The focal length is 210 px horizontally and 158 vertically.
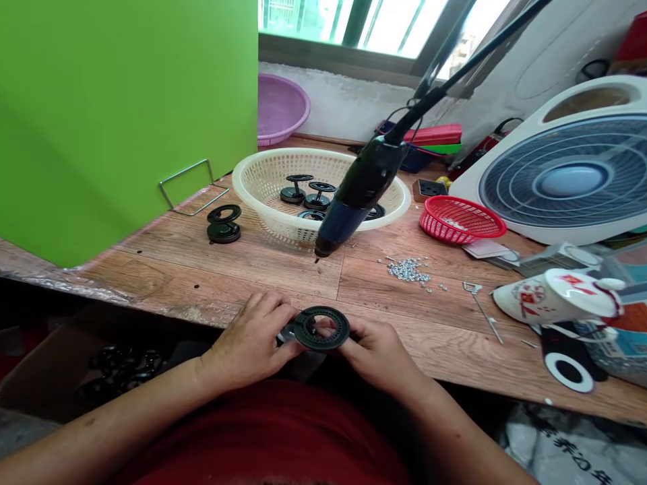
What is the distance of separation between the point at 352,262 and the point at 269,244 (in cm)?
16.6

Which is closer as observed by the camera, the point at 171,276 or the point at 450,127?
the point at 171,276

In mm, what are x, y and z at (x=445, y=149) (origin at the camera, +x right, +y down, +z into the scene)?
(356, -366, 681)

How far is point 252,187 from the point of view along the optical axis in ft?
1.371

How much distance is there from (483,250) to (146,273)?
25.30 inches

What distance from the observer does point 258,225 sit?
16.84 inches

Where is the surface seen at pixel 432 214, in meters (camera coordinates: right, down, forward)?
(0.225, -0.079, 0.484)

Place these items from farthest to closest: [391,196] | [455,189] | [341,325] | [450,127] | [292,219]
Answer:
[450,127], [455,189], [391,196], [292,219], [341,325]

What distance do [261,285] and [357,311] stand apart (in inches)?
6.30

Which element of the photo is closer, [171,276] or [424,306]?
[171,276]

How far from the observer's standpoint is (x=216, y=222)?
32.8cm

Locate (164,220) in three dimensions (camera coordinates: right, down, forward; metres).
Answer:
(-0.314, -0.058, 0.379)

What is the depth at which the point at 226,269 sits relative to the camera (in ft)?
1.104

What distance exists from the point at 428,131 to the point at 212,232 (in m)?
0.771

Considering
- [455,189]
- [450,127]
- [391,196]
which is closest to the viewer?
[391,196]

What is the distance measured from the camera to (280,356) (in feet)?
0.742

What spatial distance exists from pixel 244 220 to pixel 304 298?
0.244 metres

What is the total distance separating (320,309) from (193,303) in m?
0.188

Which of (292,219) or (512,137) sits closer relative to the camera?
(292,219)

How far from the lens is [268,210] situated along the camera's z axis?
30.5 cm

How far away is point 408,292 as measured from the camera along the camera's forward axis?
0.393 m

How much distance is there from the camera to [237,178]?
1.117 feet

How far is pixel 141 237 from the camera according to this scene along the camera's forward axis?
34.0 cm
